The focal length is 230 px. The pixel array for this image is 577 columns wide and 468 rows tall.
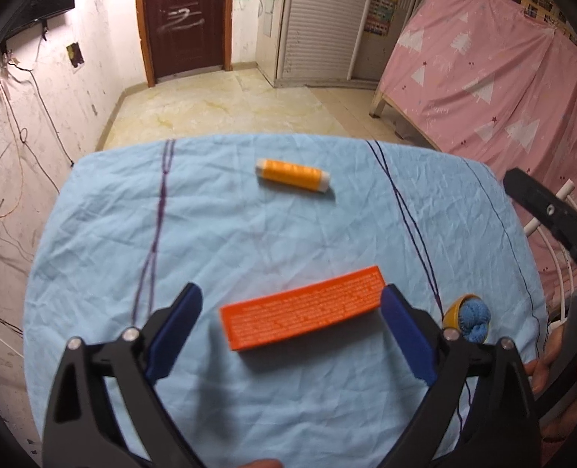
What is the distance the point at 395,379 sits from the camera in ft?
0.369

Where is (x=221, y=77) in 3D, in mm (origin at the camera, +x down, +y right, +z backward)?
(-1518, -663, -1796)

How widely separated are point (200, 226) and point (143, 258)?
0.047 meters

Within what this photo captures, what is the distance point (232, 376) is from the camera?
0.351 ft

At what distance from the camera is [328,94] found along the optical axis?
5.826 ft

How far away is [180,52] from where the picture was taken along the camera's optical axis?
154.2cm

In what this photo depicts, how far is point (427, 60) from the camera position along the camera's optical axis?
967mm

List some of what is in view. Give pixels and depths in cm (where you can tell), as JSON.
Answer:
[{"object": "blue crocheted ball", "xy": [468, 319], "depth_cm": 11.0}, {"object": "orange thread spool", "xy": [293, 175]}, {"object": "orange rectangular box", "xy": [304, 314], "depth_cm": 10.8}, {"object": "wrinkled light-blue cloth", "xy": [250, 223], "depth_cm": 15.8}]

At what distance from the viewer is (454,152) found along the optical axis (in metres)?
1.070

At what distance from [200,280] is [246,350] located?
0.167 feet

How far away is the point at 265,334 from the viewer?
3.97 inches

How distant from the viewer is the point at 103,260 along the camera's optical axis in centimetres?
12.6

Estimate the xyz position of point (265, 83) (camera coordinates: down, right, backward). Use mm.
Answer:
(-1377, -211, -1775)

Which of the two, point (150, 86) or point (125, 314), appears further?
point (150, 86)

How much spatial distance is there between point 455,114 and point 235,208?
1.503 metres

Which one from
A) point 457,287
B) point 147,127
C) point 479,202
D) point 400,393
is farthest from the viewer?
point 147,127

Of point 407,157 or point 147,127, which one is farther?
point 147,127

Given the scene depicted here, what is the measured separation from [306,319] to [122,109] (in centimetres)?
235.7
